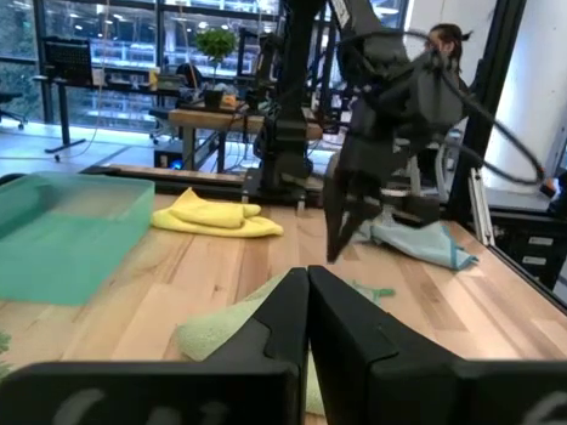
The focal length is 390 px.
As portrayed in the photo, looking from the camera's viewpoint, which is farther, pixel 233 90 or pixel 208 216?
pixel 233 90

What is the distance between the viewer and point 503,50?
25.74 inches

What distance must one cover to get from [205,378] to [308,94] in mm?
708

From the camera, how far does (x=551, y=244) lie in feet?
2.81

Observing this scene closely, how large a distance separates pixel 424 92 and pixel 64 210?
1.671 feet

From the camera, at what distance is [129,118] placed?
340.2 centimetres

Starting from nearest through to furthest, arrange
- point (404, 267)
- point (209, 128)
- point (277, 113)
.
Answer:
1. point (404, 267)
2. point (277, 113)
3. point (209, 128)

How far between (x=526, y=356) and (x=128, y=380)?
17.93 inches

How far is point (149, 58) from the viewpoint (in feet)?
10.85

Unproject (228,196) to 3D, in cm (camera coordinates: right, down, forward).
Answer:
(-10.2, -3.0, 72.9)

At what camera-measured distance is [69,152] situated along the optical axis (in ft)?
10.36

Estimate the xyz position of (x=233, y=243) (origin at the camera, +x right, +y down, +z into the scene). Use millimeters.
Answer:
(-70, 43, 549)

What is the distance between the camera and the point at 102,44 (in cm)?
327.9

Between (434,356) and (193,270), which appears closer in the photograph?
(434,356)

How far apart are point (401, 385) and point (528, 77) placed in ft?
12.85

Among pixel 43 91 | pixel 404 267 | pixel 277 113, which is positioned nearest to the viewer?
pixel 404 267

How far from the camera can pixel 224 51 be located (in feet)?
5.95

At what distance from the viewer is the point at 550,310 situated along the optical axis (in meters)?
0.48

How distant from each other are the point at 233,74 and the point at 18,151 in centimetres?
207.4

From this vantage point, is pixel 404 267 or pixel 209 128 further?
pixel 209 128

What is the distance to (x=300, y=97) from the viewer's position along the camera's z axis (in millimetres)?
688

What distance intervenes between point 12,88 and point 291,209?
151.60 inches

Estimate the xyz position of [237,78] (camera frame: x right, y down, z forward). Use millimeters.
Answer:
(-240, -689, 2014)
